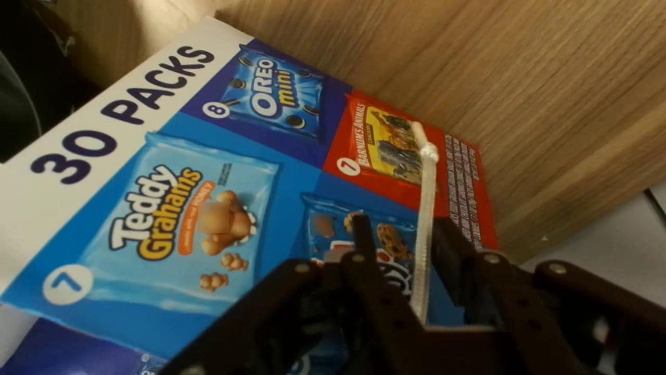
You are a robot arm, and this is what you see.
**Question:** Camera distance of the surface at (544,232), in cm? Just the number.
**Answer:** 34.6

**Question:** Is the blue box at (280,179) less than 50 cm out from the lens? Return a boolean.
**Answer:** true

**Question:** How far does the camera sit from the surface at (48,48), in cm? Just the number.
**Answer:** 30.4

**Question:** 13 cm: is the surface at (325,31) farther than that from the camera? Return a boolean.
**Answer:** true

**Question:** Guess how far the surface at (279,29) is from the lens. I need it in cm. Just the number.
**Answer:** 28.6

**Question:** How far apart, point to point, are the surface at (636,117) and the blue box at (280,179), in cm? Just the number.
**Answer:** 25.5

